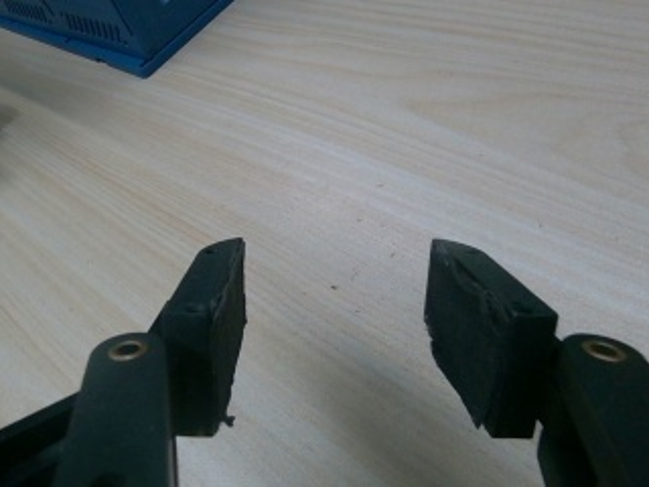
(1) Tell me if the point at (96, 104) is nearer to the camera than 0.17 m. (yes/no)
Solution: No
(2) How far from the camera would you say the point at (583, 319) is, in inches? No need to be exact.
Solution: 5 in
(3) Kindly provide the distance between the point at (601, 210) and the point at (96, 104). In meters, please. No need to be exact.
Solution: 0.24 m
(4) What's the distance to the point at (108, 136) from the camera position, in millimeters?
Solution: 218 mm
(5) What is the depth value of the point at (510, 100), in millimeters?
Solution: 178 mm
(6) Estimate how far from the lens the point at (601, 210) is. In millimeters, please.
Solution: 145 mm
